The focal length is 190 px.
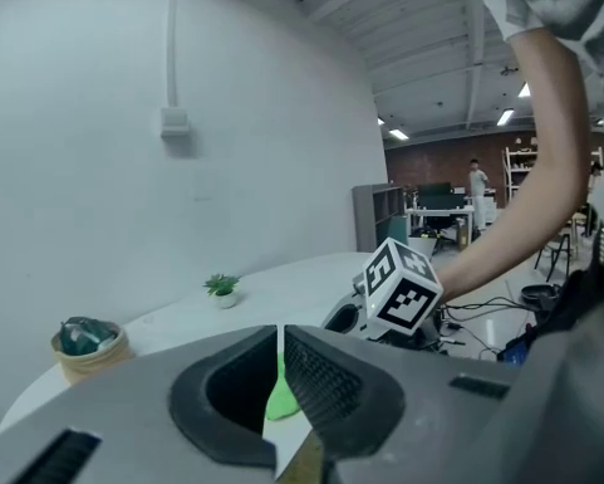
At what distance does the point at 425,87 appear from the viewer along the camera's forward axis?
7.924 ft

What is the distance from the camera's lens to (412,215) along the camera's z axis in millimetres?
3513

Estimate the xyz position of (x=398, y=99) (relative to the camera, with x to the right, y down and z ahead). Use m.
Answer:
(1.924, -2.637, 2.909)

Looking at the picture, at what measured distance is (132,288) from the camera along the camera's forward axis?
0.431m

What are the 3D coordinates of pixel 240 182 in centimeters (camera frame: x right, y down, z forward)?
(-23.6, -22.9, 68.2)

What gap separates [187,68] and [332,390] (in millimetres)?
902

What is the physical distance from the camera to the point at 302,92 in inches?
35.25

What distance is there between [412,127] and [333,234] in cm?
491.0

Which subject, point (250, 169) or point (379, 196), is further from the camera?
point (379, 196)

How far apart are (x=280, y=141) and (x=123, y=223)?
0.724 meters

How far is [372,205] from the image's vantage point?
1.257m

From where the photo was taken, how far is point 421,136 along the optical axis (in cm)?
424.7

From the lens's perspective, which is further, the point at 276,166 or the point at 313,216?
the point at 313,216

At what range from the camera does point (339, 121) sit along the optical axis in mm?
1182

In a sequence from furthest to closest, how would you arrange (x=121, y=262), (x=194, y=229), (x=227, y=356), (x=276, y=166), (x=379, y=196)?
(x=379, y=196)
(x=276, y=166)
(x=194, y=229)
(x=121, y=262)
(x=227, y=356)

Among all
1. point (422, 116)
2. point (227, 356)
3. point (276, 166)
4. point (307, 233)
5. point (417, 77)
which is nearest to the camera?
point (227, 356)

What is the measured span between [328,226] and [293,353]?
1.057 meters

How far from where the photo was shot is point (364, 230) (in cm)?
134.8

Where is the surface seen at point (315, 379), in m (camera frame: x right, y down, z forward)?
(0.008, 0.064, 0.079)

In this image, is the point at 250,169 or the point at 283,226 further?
the point at 283,226

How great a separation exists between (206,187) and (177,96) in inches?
13.82

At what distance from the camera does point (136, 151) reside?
1.312ft

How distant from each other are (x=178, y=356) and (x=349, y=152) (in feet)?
4.815
